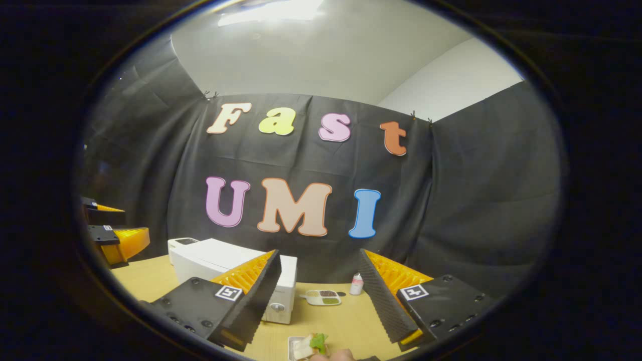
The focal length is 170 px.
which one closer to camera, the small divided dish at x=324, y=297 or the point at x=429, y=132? small divided dish at x=324, y=297
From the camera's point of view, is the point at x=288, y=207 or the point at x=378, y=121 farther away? point at x=378, y=121
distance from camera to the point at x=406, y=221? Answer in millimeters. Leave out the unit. 893
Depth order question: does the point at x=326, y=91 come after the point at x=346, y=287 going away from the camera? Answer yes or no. yes
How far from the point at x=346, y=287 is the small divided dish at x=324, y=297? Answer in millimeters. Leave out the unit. 190
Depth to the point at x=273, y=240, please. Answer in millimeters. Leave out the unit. 775
